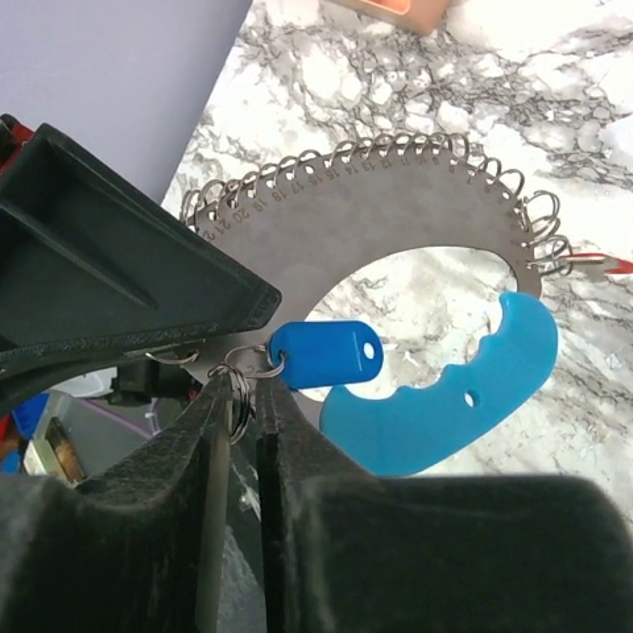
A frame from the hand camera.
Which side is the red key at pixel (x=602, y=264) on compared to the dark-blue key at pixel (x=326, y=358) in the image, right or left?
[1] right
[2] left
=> 1
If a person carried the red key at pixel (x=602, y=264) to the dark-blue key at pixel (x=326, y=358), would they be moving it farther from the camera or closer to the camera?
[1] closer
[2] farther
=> 1
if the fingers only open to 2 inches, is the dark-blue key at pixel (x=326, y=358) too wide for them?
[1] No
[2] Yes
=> 1
